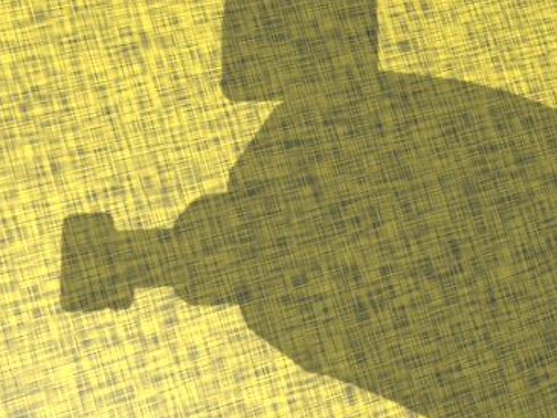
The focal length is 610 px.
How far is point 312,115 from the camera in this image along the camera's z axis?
242mm

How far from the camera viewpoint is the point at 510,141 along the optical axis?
0.843 feet

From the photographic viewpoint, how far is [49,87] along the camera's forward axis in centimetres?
22.3

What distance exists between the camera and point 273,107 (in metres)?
0.239

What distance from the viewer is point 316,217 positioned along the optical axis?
234 millimetres

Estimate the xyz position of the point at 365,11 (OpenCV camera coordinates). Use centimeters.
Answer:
(3.4, -7.8, 25.5)

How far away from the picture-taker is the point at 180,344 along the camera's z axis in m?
0.214

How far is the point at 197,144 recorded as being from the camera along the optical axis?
230mm

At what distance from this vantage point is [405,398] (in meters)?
0.227

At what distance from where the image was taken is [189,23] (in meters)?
0.239
